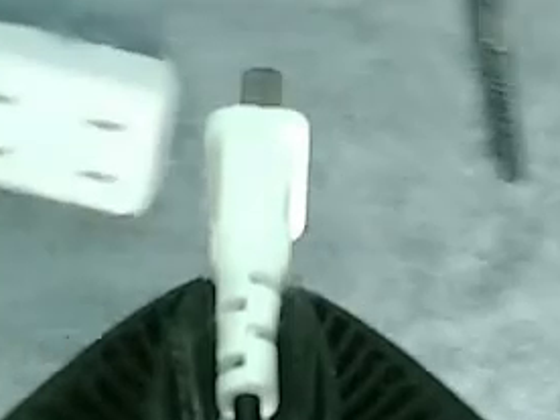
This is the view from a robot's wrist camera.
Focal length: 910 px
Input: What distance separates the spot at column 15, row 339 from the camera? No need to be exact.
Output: 23 centimetres
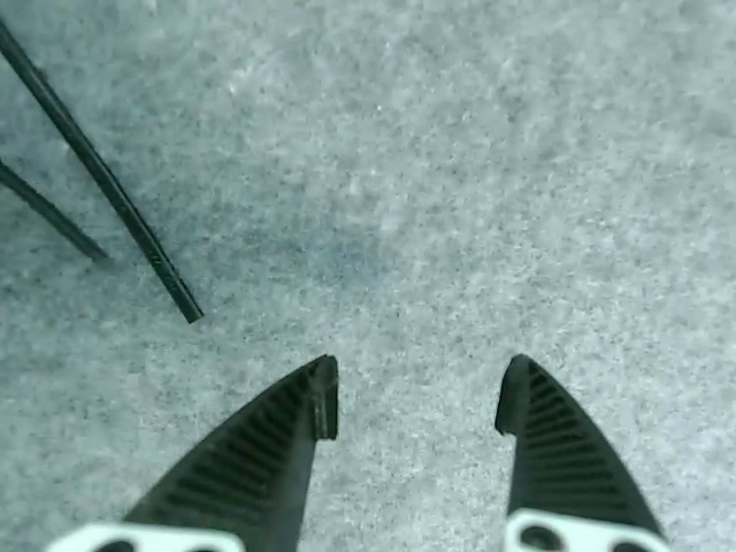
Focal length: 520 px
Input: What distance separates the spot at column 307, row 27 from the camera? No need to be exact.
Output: 15 centimetres
